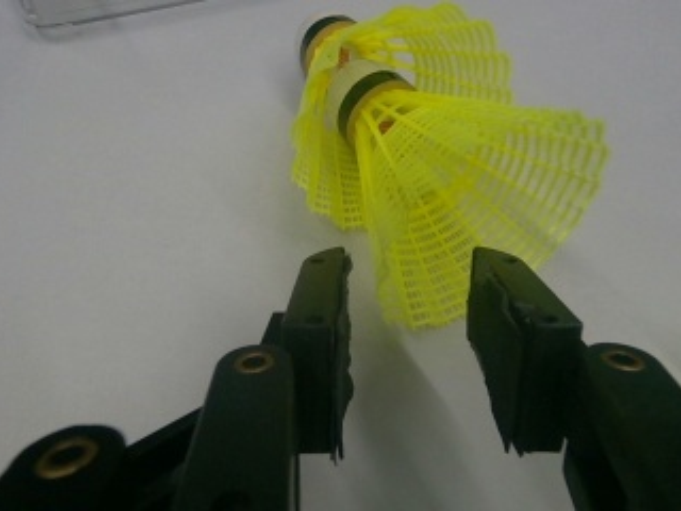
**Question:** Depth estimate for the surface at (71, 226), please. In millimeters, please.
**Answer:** 138 mm

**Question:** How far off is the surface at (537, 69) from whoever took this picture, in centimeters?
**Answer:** 20 cm

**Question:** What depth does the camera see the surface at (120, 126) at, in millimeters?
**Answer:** 159 mm

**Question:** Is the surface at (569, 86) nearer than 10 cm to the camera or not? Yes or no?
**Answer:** no

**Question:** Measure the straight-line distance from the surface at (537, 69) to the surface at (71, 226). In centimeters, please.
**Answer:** 19 cm

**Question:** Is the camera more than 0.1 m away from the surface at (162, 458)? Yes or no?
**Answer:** no

